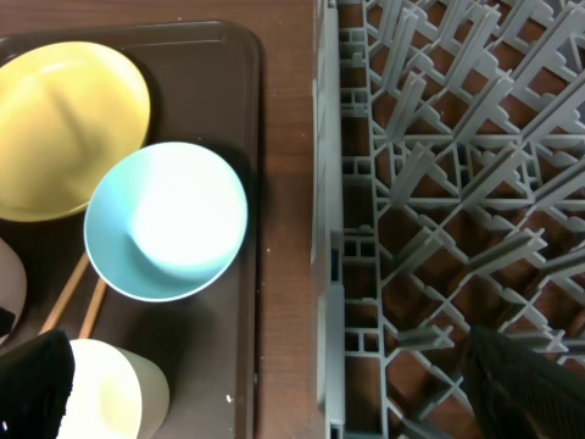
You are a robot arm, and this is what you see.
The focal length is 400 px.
Could you estimate how far the rack wall is from the camera (centimetres)? Roughly is fine. Answer in JSON. -> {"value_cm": 21}
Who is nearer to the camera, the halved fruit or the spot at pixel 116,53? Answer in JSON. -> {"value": null}
